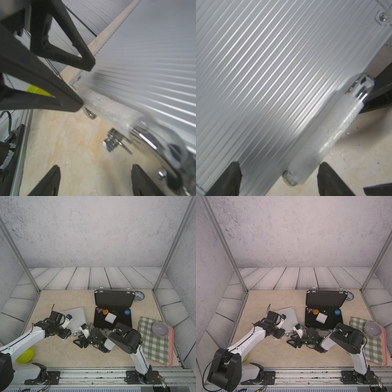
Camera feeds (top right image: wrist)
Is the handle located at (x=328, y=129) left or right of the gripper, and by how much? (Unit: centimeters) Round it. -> 4 cm to the right
